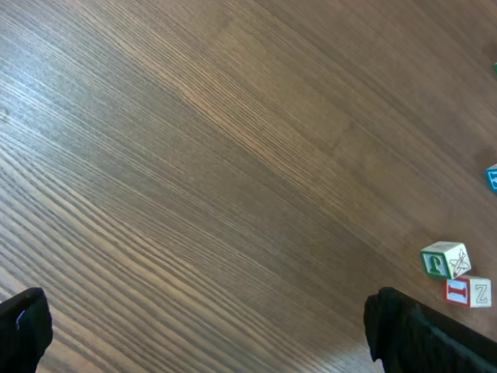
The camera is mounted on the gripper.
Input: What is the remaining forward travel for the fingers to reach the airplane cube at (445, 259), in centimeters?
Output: 20.6 centimeters.
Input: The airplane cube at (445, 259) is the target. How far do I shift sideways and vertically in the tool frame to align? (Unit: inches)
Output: Right: 9.4 inches / down: 5.7 inches.
